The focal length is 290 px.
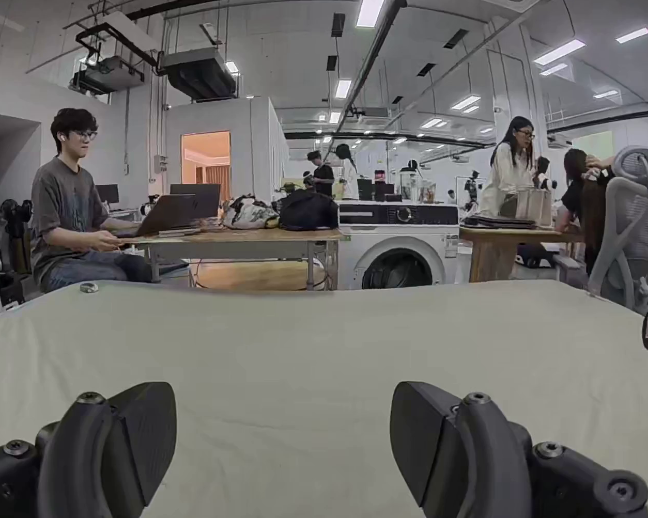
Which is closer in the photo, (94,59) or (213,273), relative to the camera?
(213,273)

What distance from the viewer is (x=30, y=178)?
2762mm

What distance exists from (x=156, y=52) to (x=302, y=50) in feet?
11.57

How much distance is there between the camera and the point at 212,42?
5.03 meters

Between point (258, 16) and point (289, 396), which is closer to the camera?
point (289, 396)

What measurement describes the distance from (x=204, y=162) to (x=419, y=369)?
6440mm

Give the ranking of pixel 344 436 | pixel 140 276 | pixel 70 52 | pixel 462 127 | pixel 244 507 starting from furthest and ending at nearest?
pixel 462 127, pixel 70 52, pixel 140 276, pixel 344 436, pixel 244 507

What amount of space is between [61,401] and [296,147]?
25.890 ft

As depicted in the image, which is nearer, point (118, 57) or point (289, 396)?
point (289, 396)

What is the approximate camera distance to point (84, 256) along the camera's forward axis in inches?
43.97

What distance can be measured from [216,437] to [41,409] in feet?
0.91

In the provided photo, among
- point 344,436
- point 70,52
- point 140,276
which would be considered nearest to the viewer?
point 344,436

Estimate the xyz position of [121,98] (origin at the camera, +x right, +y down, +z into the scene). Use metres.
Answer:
(-3.972, -3.289, 4.362)

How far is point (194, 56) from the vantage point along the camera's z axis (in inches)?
151.96

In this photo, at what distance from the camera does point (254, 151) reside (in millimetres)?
5678

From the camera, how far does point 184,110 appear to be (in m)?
5.24

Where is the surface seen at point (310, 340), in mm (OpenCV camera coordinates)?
(-25, 171, 601)

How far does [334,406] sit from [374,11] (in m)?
4.37

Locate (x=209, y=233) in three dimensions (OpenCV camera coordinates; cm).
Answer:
(-43.6, -9.7, 106.3)

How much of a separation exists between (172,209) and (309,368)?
3.029 feet

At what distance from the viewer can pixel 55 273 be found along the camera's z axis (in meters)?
0.94

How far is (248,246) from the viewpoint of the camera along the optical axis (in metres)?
1.10

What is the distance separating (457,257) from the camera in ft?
4.39
